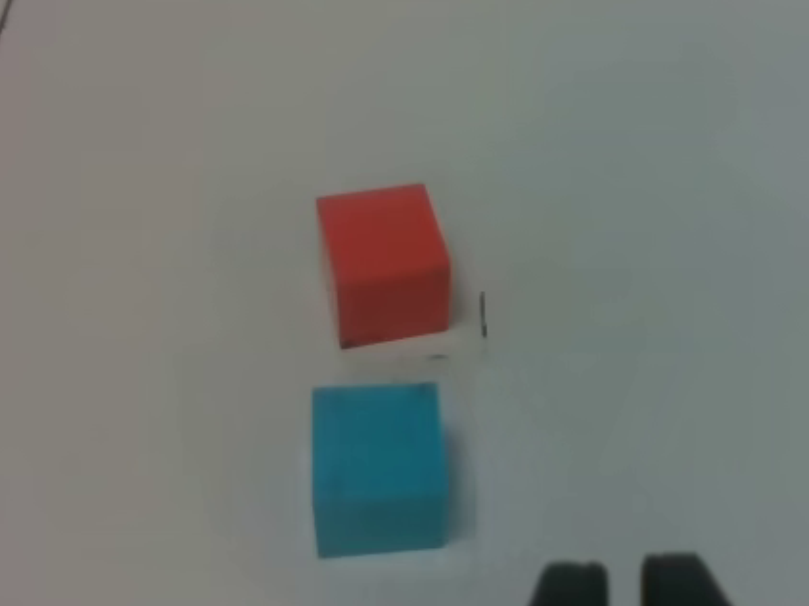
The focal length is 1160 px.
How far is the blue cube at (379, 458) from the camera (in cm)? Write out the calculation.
Real size ~ 5.3 cm
Opposite edges: (376, 386), (383, 550)
Apparent size = sqrt((383 - 376)**2 + (550 - 386)**2) = 164 px
Distance = focal length * real size / apparent size = 1160 * 5.3 / 164 = 37.5 cm
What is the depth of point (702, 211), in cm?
49.4
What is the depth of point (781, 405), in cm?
43.7
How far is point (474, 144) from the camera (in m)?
0.500
